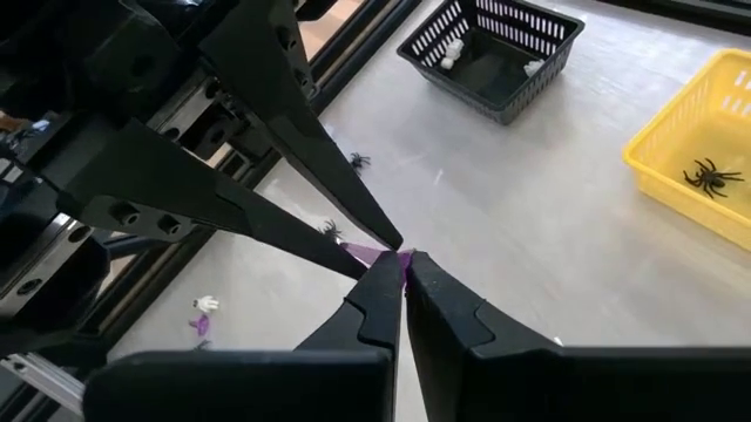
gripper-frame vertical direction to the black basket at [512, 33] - up
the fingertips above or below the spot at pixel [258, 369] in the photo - above
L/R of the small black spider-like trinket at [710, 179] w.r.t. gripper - right
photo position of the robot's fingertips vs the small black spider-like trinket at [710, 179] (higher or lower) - lower
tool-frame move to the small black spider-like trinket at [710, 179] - right: 0.251 m; down: 0.025 m; forward: 0.186 m
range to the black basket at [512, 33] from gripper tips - 0.396 m
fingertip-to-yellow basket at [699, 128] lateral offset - right: 0.257 m
